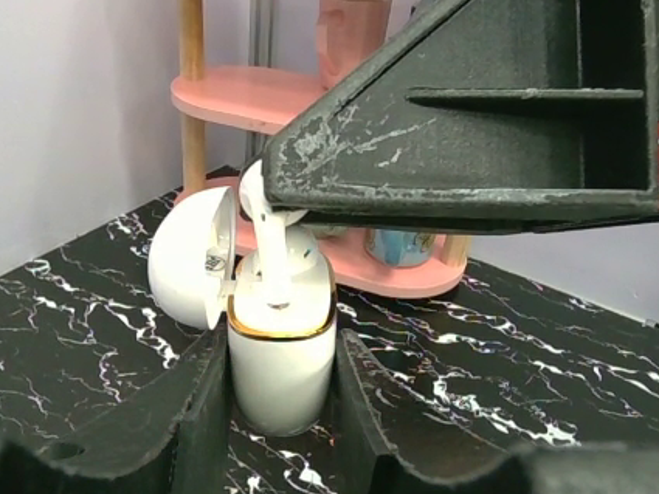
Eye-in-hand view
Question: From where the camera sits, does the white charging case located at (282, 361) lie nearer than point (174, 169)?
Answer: yes

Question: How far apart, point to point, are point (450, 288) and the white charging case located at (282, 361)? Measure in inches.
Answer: 25.2

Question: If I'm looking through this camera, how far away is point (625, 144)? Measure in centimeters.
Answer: 13.2

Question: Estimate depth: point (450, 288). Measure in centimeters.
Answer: 73.8

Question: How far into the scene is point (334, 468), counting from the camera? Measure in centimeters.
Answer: 51.7

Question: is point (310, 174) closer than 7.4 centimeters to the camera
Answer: no

